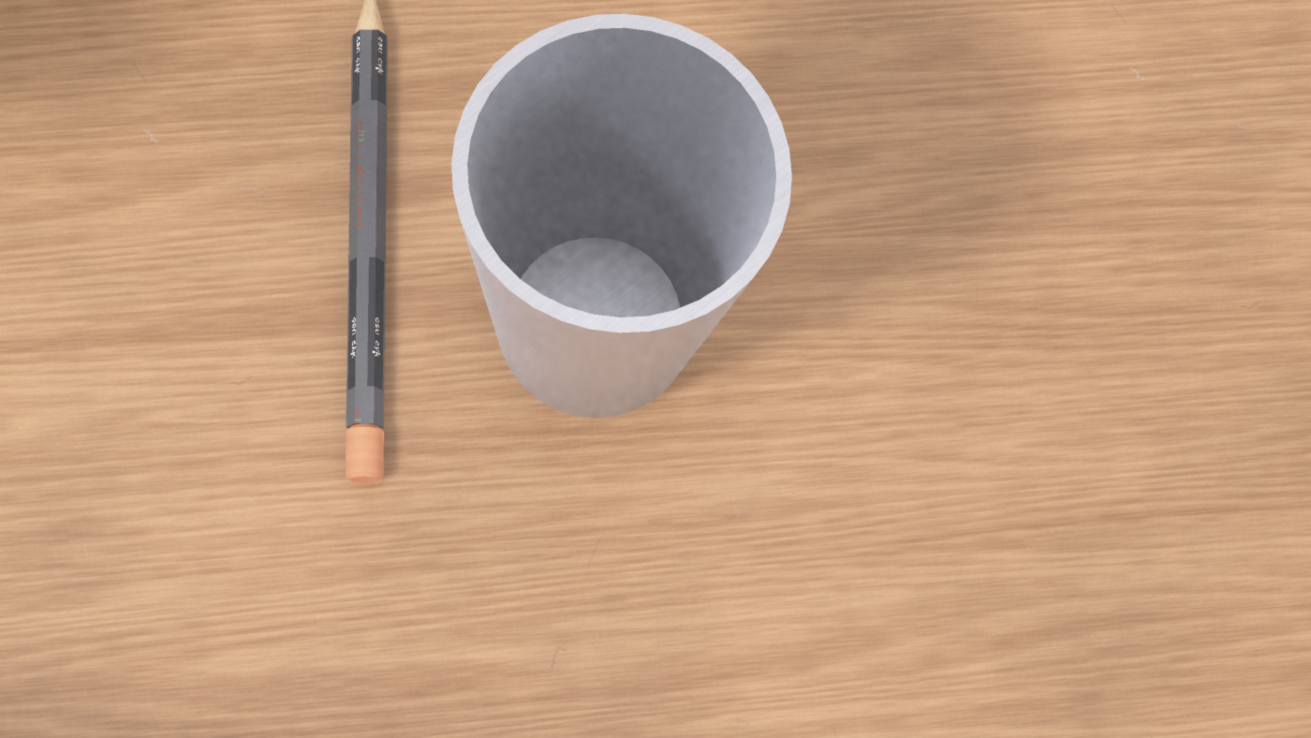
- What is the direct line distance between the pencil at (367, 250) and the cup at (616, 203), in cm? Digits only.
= 5.9
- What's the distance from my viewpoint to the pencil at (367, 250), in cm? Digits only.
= 51.2
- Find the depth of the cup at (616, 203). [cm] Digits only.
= 50.5
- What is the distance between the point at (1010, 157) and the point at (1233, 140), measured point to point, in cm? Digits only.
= 5.6
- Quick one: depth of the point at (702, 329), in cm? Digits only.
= 44.0
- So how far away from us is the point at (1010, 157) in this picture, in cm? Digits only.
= 54.0
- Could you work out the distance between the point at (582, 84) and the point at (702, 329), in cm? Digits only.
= 5.7
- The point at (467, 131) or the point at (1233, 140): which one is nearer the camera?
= point at (467, 131)
